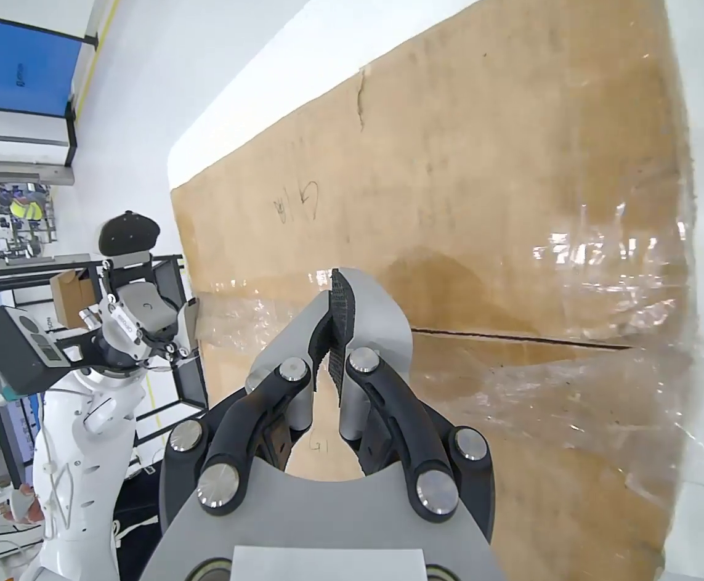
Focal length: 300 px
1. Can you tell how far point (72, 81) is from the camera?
256.8 cm
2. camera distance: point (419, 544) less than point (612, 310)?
yes
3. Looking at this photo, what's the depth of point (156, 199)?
200.7 cm
